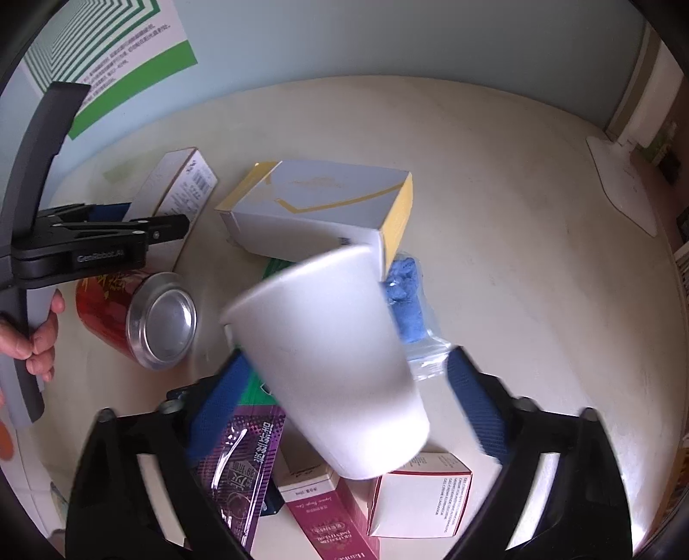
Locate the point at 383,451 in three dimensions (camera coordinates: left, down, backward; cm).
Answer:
(-1.4, 6.4, -8.6)

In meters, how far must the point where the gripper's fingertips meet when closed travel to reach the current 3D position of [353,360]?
0.047

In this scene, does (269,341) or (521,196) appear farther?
(521,196)

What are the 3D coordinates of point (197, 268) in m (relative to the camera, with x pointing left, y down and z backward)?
(0.114, -0.012, -0.180)

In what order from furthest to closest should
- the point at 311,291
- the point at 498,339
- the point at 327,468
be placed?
1. the point at 498,339
2. the point at 327,468
3. the point at 311,291

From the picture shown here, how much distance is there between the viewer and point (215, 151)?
0.756ft

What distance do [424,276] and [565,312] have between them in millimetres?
117

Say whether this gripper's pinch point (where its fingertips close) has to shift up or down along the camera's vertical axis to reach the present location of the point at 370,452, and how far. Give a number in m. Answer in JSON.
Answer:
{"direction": "down", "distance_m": 0.027}

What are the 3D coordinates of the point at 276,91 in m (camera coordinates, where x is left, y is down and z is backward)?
(0.092, -0.254, -0.271)

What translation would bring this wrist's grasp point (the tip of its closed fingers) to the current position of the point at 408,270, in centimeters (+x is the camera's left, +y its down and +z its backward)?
(-3.4, -4.4, -1.9)

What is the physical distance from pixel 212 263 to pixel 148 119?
1.412ft

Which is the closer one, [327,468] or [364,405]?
[364,405]

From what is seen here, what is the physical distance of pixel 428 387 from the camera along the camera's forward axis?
0.458ft

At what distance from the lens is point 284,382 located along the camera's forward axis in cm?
8.4

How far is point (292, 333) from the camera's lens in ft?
0.261

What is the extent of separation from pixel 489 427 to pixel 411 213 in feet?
0.490

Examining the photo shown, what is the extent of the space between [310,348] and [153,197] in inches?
7.68

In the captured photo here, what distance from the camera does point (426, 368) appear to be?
14.4 cm

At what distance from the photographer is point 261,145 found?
0.225m

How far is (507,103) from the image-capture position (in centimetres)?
24.5

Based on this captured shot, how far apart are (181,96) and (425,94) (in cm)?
39.1

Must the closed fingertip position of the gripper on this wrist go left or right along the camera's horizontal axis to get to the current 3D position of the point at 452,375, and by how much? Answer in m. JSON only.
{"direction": "right", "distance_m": 0.044}

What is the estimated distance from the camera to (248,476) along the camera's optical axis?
0.348 feet

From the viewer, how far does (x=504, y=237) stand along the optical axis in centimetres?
17.1

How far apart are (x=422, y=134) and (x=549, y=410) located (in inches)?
10.02

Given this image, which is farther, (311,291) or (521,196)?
(521,196)

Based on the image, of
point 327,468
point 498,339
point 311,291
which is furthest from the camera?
point 498,339
